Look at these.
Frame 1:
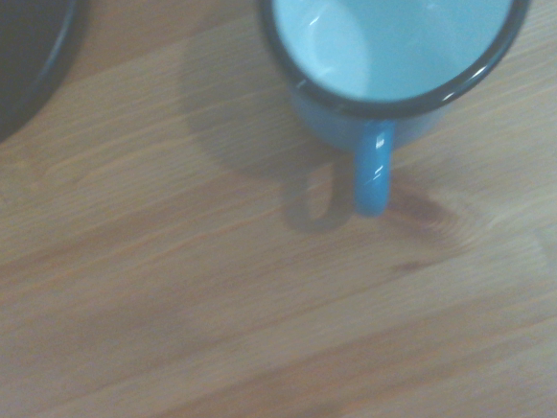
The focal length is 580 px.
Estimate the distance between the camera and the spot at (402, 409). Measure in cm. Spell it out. Twenty-five centimetres
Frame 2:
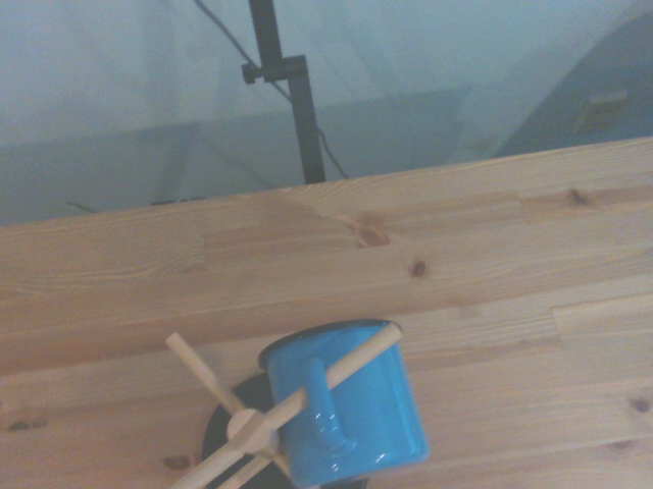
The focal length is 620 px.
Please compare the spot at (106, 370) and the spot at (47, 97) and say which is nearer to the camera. The spot at (106, 370)
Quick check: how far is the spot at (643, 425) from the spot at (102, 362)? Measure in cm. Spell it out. Fifty-three centimetres
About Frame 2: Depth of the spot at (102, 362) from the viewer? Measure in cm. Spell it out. Sixty-two centimetres
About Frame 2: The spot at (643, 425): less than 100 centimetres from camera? Yes
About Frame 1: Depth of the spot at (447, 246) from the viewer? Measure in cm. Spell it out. Twenty-six centimetres
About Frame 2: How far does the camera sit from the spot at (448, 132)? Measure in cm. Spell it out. One hundred twenty centimetres
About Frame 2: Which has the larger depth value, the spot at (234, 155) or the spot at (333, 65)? The spot at (234, 155)
